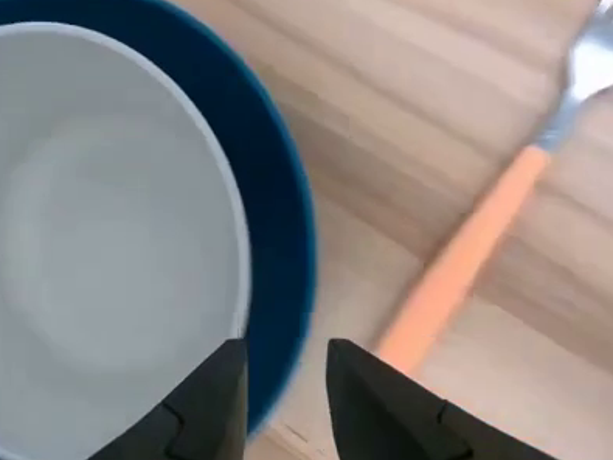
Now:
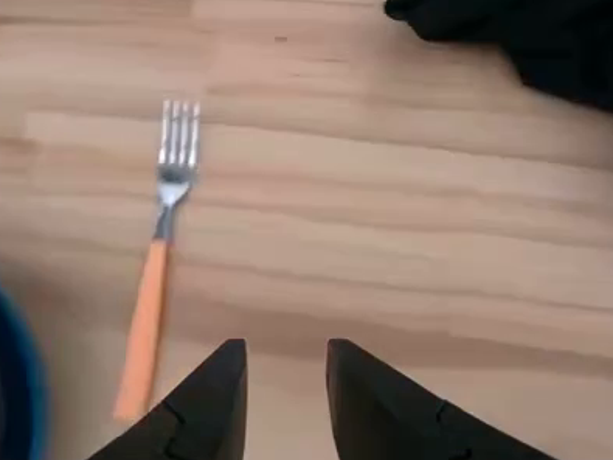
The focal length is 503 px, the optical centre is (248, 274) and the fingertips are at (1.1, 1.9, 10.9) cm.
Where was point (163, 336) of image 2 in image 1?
[476, 290]
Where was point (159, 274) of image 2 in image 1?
[515, 204]
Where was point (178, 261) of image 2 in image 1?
[550, 190]
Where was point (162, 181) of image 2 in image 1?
[585, 44]
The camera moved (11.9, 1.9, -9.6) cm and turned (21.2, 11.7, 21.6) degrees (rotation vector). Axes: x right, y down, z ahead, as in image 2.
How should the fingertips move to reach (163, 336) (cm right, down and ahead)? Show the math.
Match in image 1: (476, 290)
Lens distortion: small
With the camera's turn undone = (476, 290) rotated by (-21.2, -11.7, -21.6) degrees = (396, 407)
Parallax in x = 396 - 163 = 233 px
Pixels from centre = 396 - 248 = 148 px
Depth = (focal length * move right - pixels from centre * move ahead) / parallax = (503 * 11.9 - 148 * (-9.6)) / 233 = (5985.7 - (-1420.8)) / 233 = 7406.5 / 233 = 31.8 cm
Right of the camera = (x - centre x) * depth / focal length = (163 - 248) * 31.8 / 503 = -5.4 cm
Down from the camera = (y - centre y) * depth / focal length = (336 - 274) * 31.8 / 503 = 3.9 cm
Offset = (right, down, depth) - fingertips = (-5.4, 3.9, 31.8) - (1.1, 1.9, 10.9) = (-6.5, 2.0, 20.9) cm
If I closed now, would that point be between the fingertips? no
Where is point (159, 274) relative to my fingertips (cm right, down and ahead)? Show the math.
Match in image 1: (515, 204)
Lens distortion: small
With the camera's turn undone = (515, 204) rotated by (-21.2, -11.7, -21.6) degrees = (387, 319)
Parallax in x = 387 - 159 = 228 px
Pixels from centre = 387 - 248 = 139 px
Depth = (focal length * move right - pixels from centre * move ahead) / parallax = (503 * 11.9 - 139 * (-9.6)) / 228 = (5985.7 - (-1334.4)) / 228 = 7320.1 / 228 = 32.1 cm
Right of the camera = (x - centre x) * depth / focal length = (159 - 248) * 32.1 / 503 = -5.7 cm
Down from the camera = (y - centre y) * depth / focal length = (274 - 274) * 32.1 / 503 = 0.0 cm
Offset = (right, down, depth) - fingertips = (-5.7, 0.0, 32.1) - (1.1, 1.9, 10.9) = (-6.8, -1.9, 21.2) cm
If I closed now, would that point be between the fingertips? no
